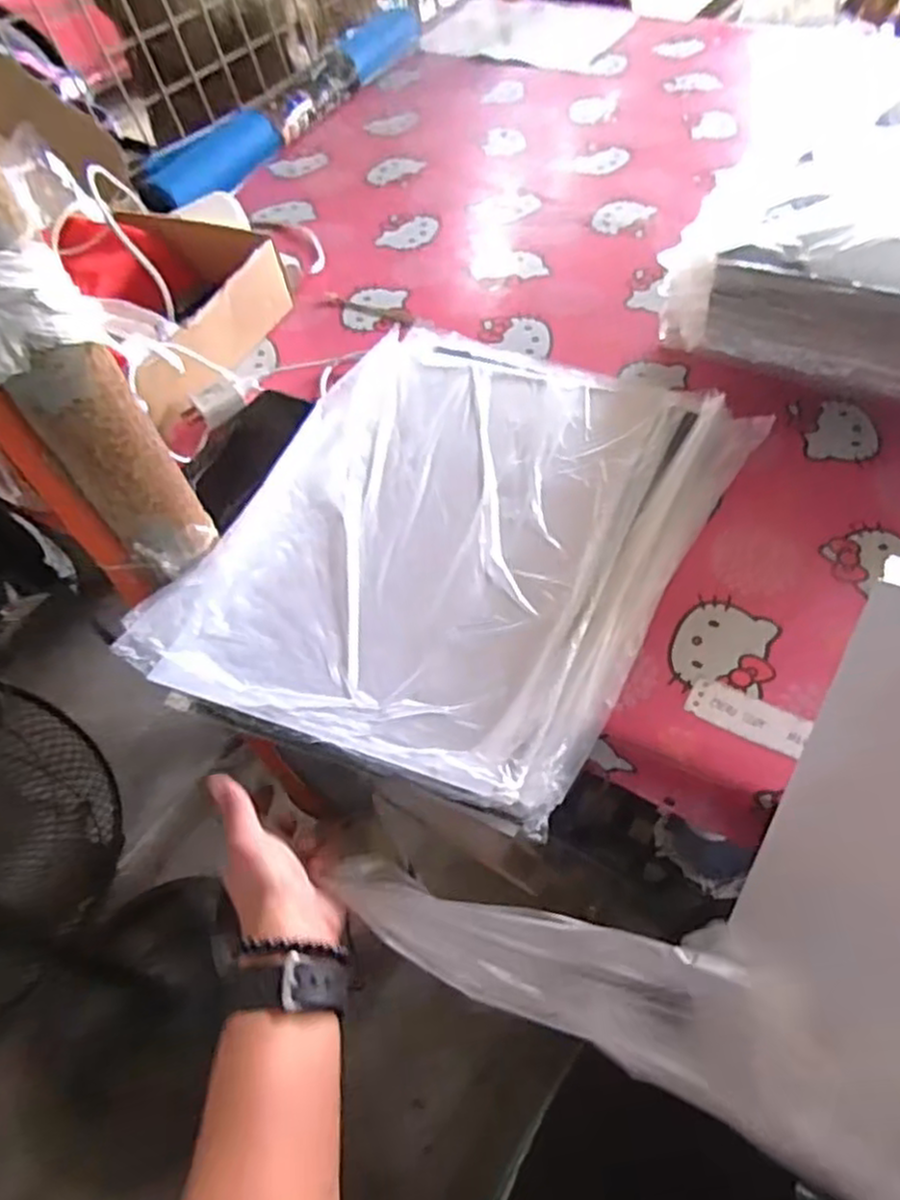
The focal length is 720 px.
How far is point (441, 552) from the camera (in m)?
0.526
